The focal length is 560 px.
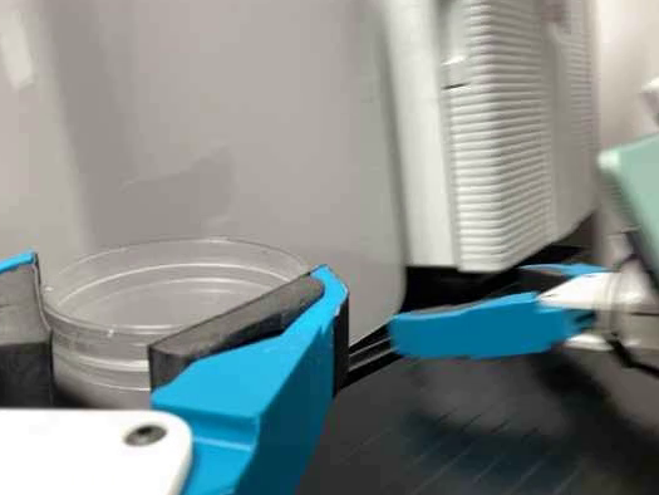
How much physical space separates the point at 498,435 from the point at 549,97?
0.303m

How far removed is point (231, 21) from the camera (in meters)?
0.301

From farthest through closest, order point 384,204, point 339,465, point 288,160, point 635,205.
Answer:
1. point 384,204
2. point 288,160
3. point 339,465
4. point 635,205

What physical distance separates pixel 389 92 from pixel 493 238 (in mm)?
134

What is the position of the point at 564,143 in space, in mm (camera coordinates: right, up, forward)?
(206, 91, 493)

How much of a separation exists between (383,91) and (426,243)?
0.124m

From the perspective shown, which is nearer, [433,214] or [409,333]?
[409,333]

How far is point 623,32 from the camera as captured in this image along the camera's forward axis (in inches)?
21.74

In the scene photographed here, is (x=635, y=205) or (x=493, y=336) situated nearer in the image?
(x=635, y=205)

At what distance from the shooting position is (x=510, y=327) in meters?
0.295

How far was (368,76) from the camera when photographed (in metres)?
0.390

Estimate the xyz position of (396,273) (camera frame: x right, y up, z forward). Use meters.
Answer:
(0.051, -0.020, 0.436)

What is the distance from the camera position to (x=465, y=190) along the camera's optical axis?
423mm

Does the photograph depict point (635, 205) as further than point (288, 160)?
No

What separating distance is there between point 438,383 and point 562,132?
279 millimetres

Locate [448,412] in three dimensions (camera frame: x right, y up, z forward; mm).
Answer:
(62, -86, 298)

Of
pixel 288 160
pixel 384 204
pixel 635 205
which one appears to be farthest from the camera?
pixel 384 204

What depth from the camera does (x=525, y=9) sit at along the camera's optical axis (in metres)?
0.423

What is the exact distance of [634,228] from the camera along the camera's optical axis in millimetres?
200

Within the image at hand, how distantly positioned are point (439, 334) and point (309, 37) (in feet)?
0.637

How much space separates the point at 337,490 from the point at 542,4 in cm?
39.6

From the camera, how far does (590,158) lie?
540 millimetres

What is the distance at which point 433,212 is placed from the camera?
43.9 centimetres
